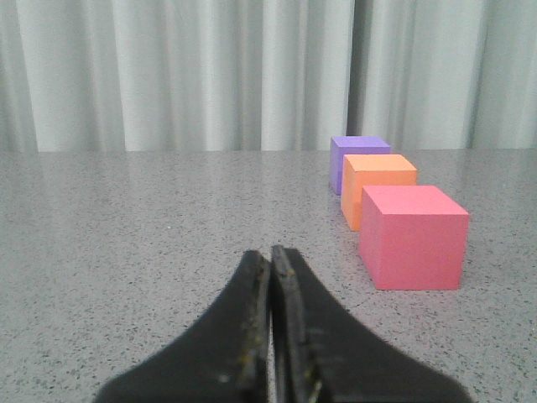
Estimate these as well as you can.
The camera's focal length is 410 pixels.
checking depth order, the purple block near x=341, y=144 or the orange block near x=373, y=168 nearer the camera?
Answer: the orange block
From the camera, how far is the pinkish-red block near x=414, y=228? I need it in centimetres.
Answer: 28.5 cm
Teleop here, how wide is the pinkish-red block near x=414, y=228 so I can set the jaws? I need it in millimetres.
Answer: 81 mm
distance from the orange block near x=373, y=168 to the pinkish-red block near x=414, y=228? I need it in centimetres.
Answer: 11.0 cm
